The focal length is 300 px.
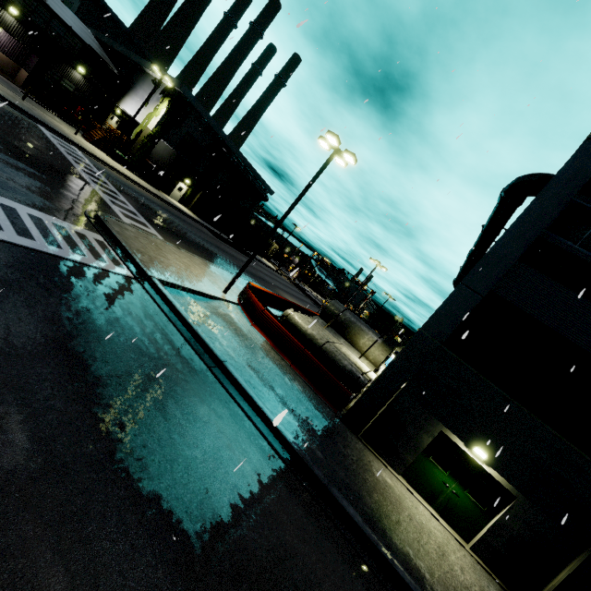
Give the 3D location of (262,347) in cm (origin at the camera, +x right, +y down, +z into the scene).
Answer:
(-151, 241, 1362)

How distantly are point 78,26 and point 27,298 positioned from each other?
44804 mm

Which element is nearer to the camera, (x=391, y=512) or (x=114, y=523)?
(x=114, y=523)

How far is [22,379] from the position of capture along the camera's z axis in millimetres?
4629

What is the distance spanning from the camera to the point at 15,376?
15.1 feet

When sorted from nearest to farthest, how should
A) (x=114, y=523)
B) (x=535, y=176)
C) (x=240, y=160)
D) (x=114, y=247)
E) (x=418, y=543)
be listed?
1. (x=114, y=523)
2. (x=418, y=543)
3. (x=114, y=247)
4. (x=535, y=176)
5. (x=240, y=160)

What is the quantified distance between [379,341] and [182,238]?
16404 millimetres

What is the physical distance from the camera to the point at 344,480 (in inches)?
366

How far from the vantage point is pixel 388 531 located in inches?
338

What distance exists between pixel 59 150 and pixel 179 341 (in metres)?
19.1

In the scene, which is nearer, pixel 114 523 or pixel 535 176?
pixel 114 523

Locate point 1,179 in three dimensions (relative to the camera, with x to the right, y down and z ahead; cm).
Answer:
(-990, -390, 995)

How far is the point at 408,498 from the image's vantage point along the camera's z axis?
1070cm

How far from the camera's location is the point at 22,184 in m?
10.8

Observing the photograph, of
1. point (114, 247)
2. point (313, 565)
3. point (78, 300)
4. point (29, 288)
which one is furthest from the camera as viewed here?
point (114, 247)

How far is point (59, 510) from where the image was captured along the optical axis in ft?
11.8

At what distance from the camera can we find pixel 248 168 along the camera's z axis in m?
43.0

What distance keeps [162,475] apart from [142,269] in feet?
27.1

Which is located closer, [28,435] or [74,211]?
[28,435]

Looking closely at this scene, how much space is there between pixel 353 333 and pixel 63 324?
1714 centimetres

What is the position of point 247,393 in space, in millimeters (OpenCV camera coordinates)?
(-1421, 2884, 8664)

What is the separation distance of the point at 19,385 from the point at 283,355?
10.5 metres

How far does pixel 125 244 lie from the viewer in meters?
12.0
